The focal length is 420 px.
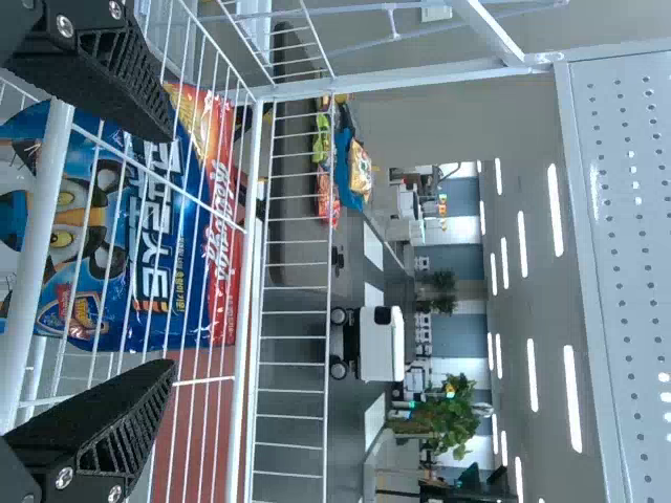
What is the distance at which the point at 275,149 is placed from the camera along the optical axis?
1.084m

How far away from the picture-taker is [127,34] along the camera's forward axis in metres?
0.120

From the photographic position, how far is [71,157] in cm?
38.3

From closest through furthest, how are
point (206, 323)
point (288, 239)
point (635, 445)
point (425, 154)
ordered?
point (635, 445)
point (206, 323)
point (288, 239)
point (425, 154)

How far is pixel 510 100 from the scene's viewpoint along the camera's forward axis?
1.703 meters

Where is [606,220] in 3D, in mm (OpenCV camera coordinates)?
(252, -27, 388)

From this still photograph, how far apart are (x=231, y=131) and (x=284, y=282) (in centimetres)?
64.3

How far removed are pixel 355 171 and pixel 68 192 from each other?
46.02 inches

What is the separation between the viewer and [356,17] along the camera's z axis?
1715 mm

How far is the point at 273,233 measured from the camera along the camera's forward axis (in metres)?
1.035

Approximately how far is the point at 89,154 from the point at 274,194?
2.143 ft

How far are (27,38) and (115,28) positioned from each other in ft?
0.089

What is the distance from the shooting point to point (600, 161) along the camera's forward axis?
15.89 inches

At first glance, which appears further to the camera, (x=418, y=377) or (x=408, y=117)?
(x=418, y=377)

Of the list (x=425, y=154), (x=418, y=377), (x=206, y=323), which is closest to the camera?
(x=206, y=323)

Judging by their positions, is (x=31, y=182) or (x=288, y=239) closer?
(x=31, y=182)

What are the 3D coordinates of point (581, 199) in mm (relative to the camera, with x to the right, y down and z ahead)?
(235, -48, 400)

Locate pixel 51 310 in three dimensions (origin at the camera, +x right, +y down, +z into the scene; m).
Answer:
(-0.258, 0.055, 0.366)

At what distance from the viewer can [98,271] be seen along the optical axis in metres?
0.374

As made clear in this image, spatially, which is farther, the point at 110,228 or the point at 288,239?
the point at 288,239

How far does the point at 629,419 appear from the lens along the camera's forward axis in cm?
34.4

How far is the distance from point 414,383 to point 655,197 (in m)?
8.040

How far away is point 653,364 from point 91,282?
49.9cm
